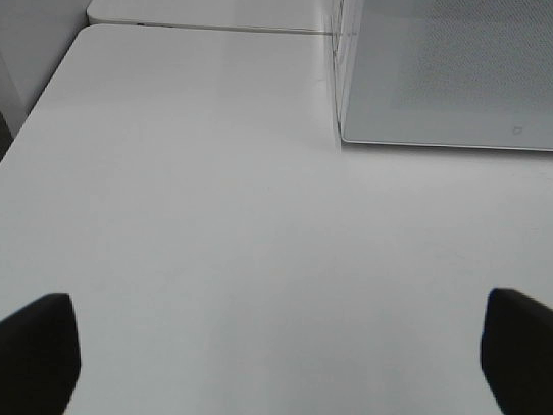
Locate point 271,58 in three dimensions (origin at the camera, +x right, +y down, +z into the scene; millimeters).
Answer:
(-6, -186, 625)

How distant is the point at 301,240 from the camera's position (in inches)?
17.34

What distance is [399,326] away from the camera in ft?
1.267

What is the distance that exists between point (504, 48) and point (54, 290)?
0.416 m

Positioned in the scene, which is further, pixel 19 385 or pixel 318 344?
pixel 318 344

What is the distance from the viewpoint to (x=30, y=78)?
1.826 ft

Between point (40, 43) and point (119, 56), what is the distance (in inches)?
3.57

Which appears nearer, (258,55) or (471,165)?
(471,165)

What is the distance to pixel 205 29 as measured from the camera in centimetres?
67.1

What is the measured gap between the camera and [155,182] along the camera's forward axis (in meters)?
0.487

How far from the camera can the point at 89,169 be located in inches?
19.65

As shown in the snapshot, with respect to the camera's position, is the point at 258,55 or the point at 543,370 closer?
the point at 543,370

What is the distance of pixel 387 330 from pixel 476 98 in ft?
0.748

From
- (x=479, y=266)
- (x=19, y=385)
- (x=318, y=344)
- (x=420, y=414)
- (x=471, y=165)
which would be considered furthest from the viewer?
(x=471, y=165)

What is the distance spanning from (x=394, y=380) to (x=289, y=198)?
0.615 ft

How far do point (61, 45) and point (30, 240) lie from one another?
0.980 feet

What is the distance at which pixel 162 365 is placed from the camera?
367mm

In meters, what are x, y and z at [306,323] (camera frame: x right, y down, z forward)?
(0.023, 0.089, 0.388)

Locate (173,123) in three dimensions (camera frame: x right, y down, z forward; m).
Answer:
(-0.111, -0.091, 0.545)

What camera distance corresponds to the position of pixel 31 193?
0.479m

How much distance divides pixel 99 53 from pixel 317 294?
0.430 meters

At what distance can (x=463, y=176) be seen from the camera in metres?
0.489

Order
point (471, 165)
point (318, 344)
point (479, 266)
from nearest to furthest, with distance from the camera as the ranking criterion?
point (318, 344), point (479, 266), point (471, 165)
